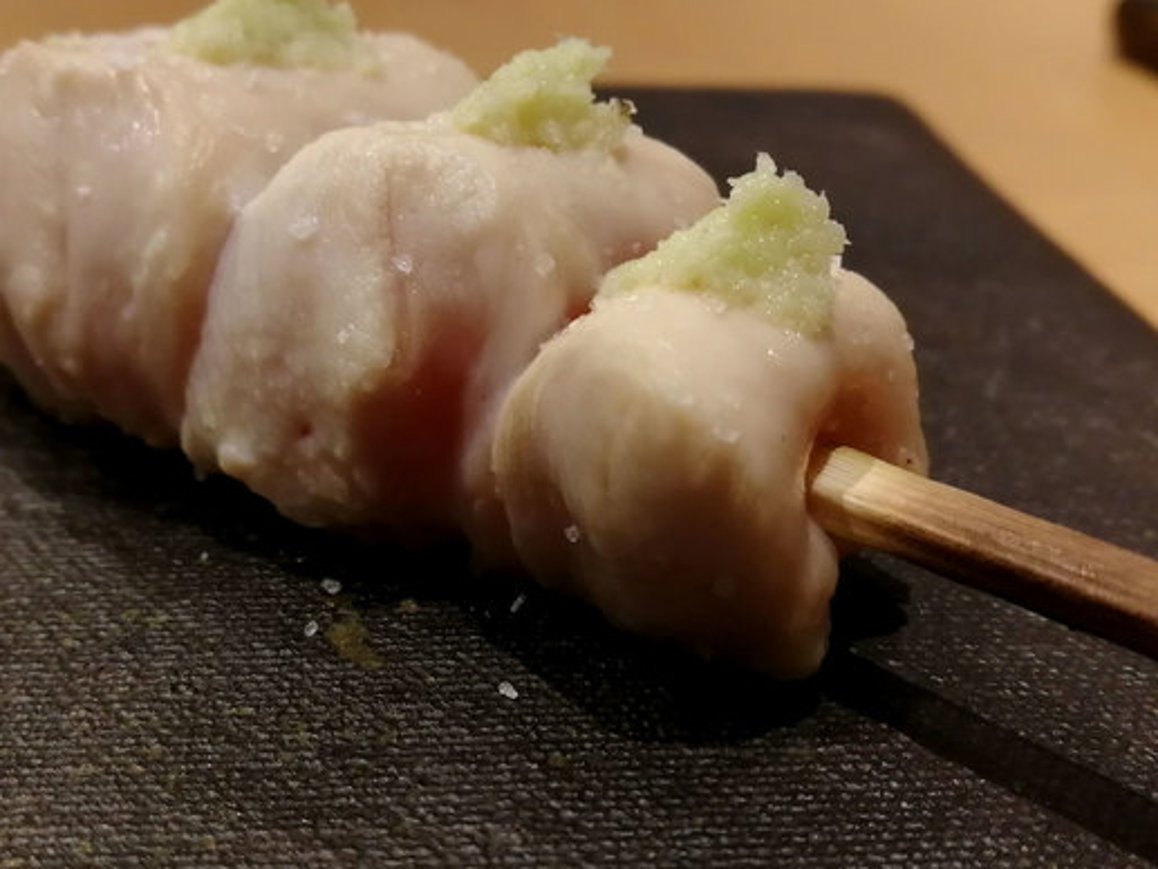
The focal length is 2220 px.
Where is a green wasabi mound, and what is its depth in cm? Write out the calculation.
Position in the image: (751, 254)
Edges: (601, 281), (843, 243)
Span in pixels = sqrt((843 - 601)^2 + (281 - 243)^2) = 245 px
Actual span: about 1.6 cm
Depth = focal length * actual span / span in pixels = 2220 * 1.6 / 245 = 14.5 cm
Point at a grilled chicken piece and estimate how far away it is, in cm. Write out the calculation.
Position in the image: (408, 307)
Edges: (207, 464), (637, 133)
Span in pixels = sqrt((637 - 207)^2 + (464 - 133)^2) = 543 px
Actual span: about 3.8 cm
Depth = focal length * actual span / span in pixels = 2220 * 3.8 / 543 = 15.5 cm
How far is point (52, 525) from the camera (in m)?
0.17
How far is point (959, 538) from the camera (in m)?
0.14
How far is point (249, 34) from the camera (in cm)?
17.3
